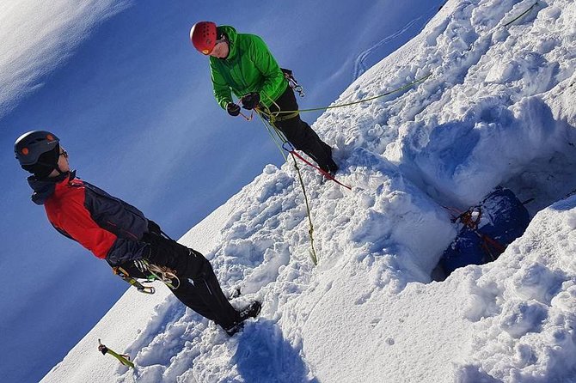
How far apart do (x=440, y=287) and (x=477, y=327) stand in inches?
15.6

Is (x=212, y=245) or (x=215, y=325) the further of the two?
(x=212, y=245)

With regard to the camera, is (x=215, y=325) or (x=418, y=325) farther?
(x=215, y=325)

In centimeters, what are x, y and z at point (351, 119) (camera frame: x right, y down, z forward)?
(75, -86, 541)

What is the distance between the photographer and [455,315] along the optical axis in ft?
7.96

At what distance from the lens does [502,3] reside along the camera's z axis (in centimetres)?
555

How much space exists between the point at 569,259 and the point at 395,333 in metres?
0.98

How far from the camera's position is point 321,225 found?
4062 millimetres

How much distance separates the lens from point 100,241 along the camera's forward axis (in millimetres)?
2811

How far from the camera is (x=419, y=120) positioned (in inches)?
168

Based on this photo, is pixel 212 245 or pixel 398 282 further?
pixel 212 245

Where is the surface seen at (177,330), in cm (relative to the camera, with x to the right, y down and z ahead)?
(-96, 120, 393)

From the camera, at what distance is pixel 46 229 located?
33.8ft

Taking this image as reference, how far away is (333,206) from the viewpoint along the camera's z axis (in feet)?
13.7

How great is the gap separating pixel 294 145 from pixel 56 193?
7.32 feet

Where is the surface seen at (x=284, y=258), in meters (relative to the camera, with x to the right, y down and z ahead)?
(-0.04, 0.61, 4.16)

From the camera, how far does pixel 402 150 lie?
160 inches

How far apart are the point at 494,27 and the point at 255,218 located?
3576 mm

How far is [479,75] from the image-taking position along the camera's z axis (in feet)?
15.4

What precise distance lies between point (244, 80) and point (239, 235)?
1721 millimetres

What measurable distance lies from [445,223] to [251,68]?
2.02 meters

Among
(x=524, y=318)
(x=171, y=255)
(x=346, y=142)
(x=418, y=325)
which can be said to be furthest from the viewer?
(x=346, y=142)

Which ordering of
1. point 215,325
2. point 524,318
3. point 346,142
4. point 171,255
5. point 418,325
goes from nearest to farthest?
point 524,318 < point 418,325 < point 171,255 < point 215,325 < point 346,142
